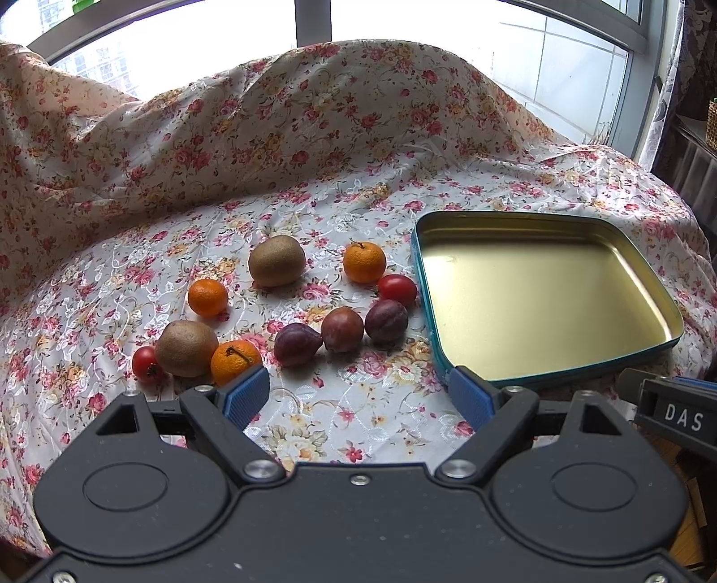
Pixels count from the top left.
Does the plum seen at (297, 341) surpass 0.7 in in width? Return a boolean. true
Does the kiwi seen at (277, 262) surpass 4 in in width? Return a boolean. false
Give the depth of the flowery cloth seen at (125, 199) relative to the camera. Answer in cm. 40.4 cm
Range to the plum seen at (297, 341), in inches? 10.1 in
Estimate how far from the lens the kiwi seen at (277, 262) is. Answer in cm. 31.4 cm
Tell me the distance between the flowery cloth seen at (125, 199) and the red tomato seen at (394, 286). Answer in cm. 42.6 cm
